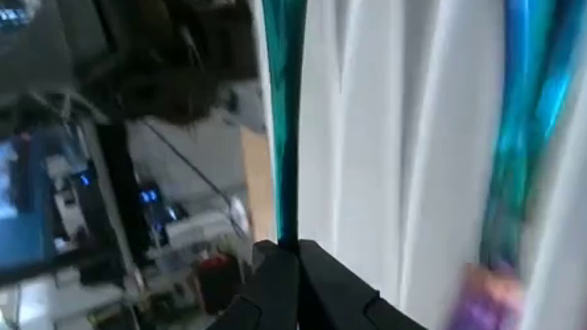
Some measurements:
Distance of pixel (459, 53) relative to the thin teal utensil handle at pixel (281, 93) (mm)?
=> Around 125 mm.
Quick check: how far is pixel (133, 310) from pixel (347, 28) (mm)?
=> Around 3796 mm.
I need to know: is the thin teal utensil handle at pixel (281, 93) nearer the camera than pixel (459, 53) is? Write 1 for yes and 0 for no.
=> 1
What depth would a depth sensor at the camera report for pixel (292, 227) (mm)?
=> 101 mm.
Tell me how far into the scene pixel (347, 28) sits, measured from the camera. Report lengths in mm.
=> 243 mm or so.
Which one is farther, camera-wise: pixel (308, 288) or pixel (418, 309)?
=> Pixel (418, 309).
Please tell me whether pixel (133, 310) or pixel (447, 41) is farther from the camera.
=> Pixel (133, 310) is further.
